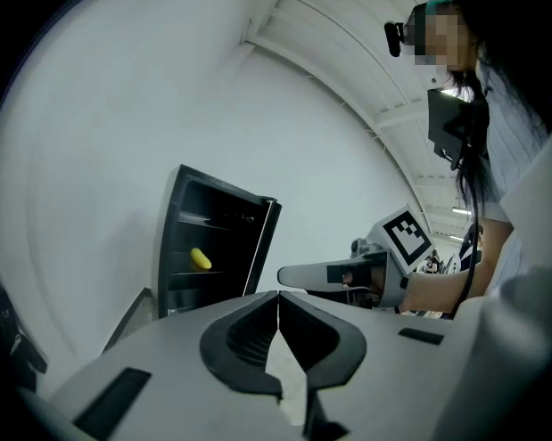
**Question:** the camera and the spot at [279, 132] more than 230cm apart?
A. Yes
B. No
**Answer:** B

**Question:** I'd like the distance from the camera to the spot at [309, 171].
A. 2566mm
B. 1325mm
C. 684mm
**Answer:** B

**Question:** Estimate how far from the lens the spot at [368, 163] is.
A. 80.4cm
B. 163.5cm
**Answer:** B

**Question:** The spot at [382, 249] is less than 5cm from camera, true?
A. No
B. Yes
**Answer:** A

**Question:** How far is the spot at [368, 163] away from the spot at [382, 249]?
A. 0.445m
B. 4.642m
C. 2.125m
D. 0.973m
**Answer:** C

